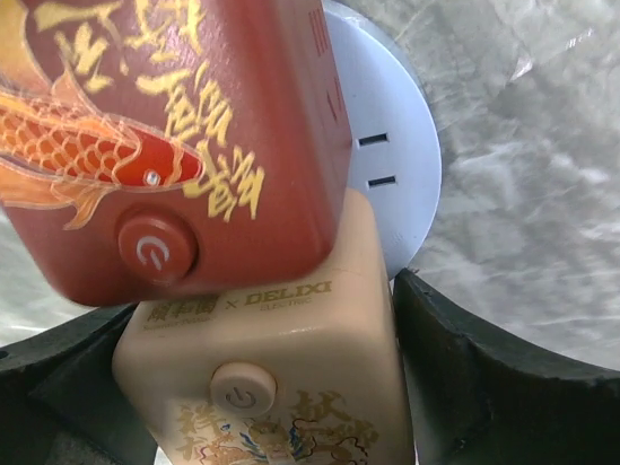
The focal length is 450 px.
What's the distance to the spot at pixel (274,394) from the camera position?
0.084 metres

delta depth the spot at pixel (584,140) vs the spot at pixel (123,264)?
0.062 metres

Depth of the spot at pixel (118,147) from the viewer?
0.064 metres

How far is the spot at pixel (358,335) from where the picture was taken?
0.079 metres

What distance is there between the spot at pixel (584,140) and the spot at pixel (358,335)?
0.105 metres

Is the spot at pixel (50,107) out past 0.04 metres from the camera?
Yes

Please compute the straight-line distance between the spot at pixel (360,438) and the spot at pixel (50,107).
0.082 metres

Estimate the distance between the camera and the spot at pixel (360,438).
0.092 metres

